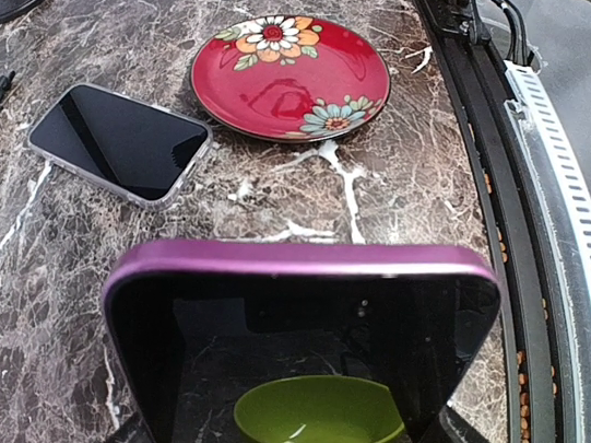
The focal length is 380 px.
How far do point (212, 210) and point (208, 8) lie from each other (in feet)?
0.826

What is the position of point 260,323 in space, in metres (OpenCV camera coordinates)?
(-0.006, 0.018, 0.065)

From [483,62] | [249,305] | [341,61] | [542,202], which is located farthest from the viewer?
[483,62]

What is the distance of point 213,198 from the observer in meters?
0.240

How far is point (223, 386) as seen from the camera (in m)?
0.074

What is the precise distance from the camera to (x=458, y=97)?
0.996 feet

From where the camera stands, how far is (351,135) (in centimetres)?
27.2

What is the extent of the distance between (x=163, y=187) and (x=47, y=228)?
92mm

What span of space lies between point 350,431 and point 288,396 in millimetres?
21

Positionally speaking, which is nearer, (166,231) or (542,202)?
(166,231)

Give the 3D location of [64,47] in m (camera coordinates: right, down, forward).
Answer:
(-0.244, -0.187, 0.318)

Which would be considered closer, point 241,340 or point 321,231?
point 241,340

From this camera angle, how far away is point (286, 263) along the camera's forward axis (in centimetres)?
5.9

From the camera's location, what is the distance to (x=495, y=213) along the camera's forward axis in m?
0.256

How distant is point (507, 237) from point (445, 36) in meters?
0.237

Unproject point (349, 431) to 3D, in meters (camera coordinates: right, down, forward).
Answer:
(0.014, 0.052, 0.082)

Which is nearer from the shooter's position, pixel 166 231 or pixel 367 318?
pixel 367 318

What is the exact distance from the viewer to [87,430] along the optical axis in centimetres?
16.6

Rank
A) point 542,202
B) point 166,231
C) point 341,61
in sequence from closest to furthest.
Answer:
point 166,231
point 542,202
point 341,61

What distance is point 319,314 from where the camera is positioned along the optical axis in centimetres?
6.4

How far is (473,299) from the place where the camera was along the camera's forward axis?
0.205 feet

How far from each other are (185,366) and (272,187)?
18.4 cm

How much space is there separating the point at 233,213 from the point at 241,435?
0.165 m
